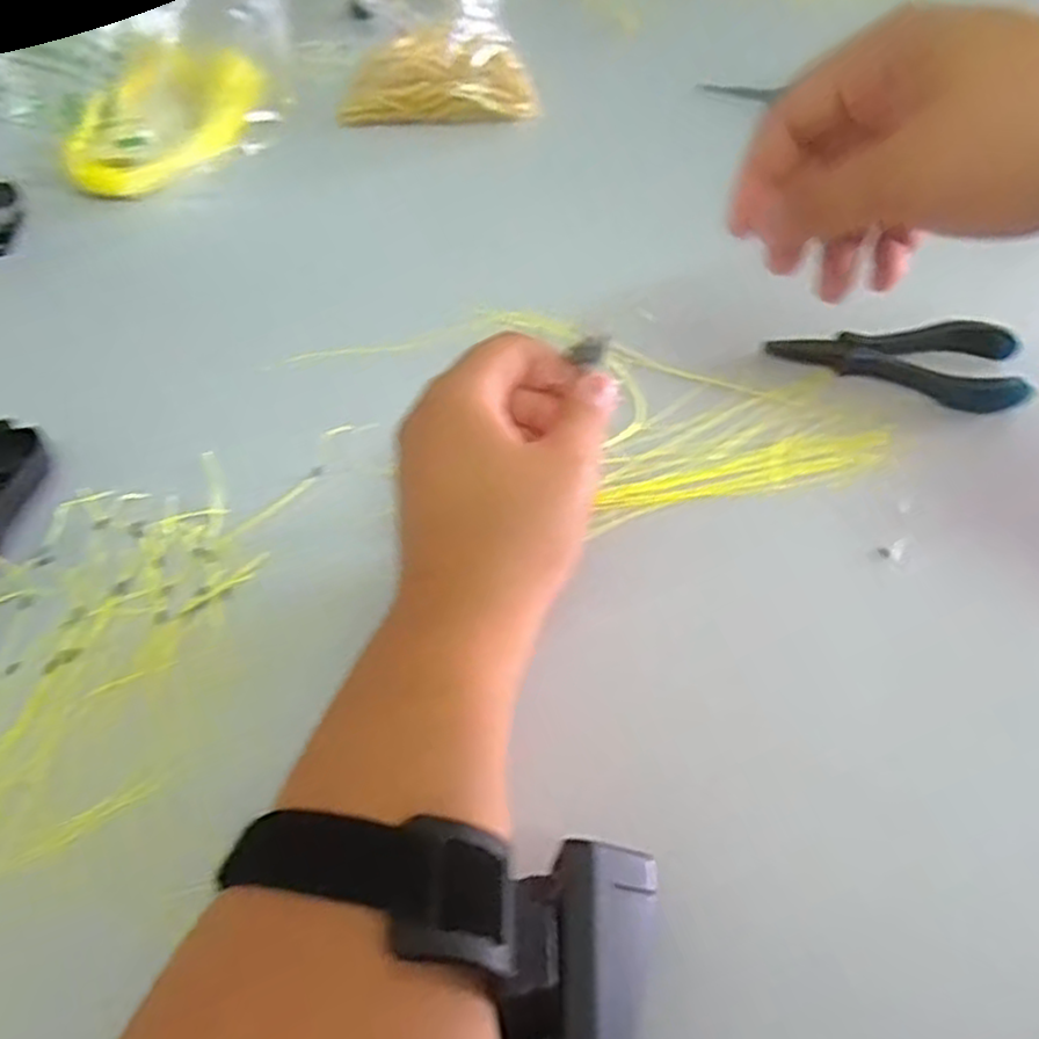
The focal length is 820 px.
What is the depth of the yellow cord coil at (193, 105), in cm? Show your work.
Endpoints: (87, 194), (237, 51)
Actual size ≈ 13.8 cm
Apparent size = √((237 − 87)² + (194 − 51)²) = 207 px
Distance = focal length × actual size ÷ apparent size = 820 × 13.8 ÷ 207 = 54.7 cm
